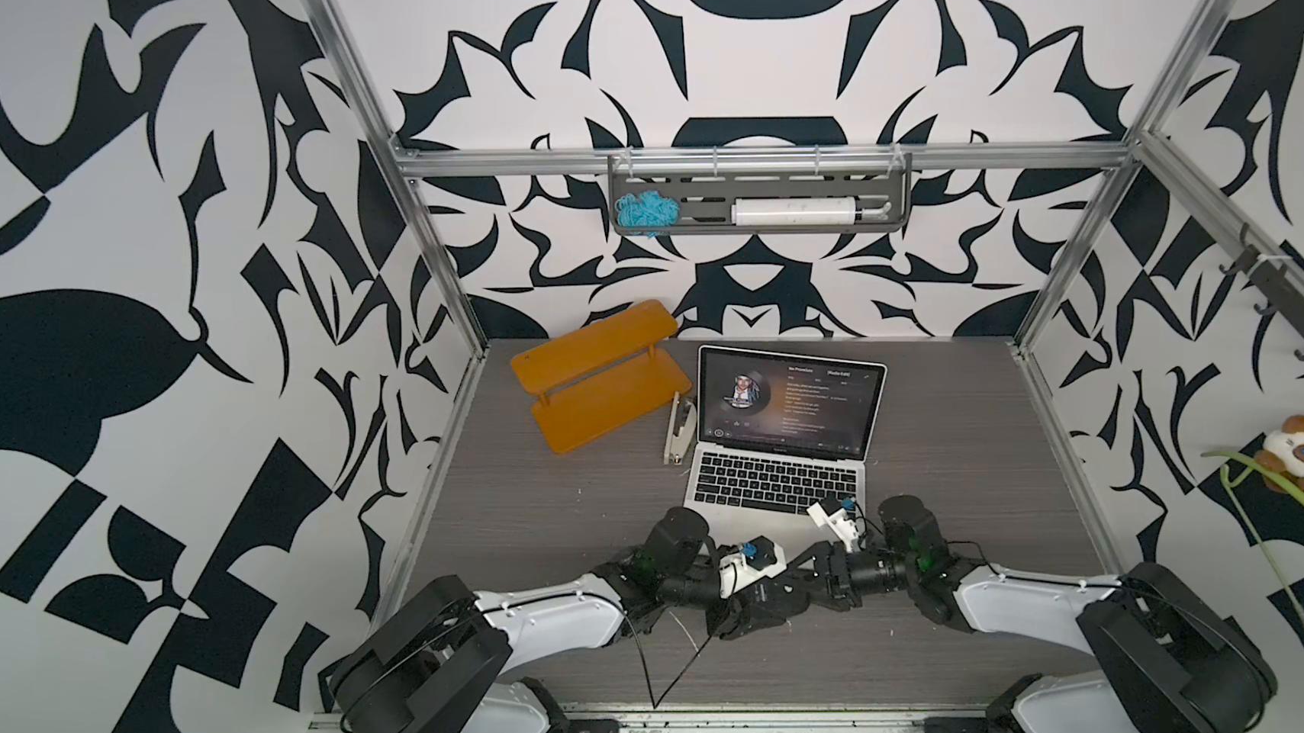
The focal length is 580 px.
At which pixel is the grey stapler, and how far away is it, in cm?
(683, 418), 107.0 cm
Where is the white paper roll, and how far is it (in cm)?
(827, 214), 91.5 cm
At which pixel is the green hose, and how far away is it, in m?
(1296, 475), 0.627 m
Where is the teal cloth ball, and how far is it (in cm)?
(652, 211), 92.1 cm
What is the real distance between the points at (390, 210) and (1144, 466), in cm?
131.9
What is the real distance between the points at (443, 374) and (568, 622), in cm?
74.1
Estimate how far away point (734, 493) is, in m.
0.983
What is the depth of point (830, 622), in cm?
86.2
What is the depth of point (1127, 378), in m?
0.957
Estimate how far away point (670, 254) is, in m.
1.106
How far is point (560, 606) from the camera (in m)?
0.548
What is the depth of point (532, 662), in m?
0.530
